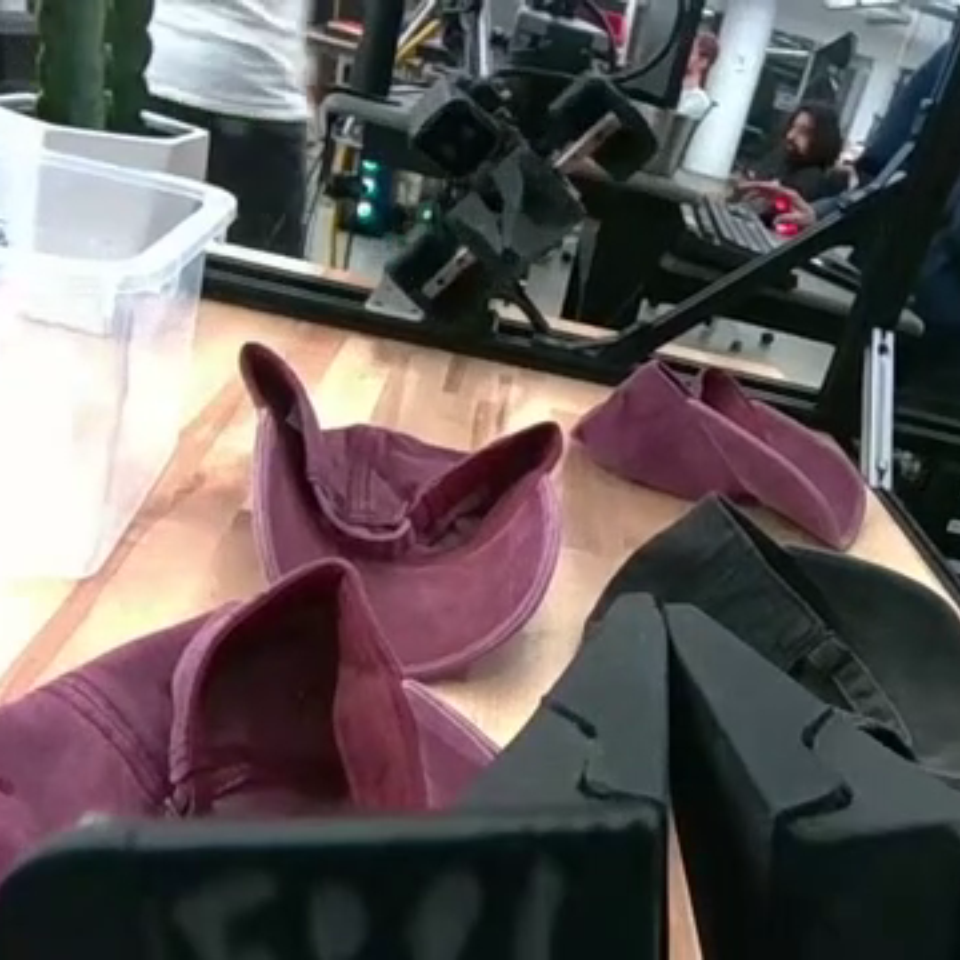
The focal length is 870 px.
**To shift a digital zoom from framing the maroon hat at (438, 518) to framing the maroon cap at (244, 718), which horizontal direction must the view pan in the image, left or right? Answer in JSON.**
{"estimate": "left"}

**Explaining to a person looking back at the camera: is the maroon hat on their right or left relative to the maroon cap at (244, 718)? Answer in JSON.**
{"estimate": "left"}

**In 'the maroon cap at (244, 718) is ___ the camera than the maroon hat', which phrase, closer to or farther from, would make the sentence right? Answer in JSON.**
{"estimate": "closer to"}

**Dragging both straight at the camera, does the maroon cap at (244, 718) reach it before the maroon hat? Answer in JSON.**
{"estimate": "yes"}

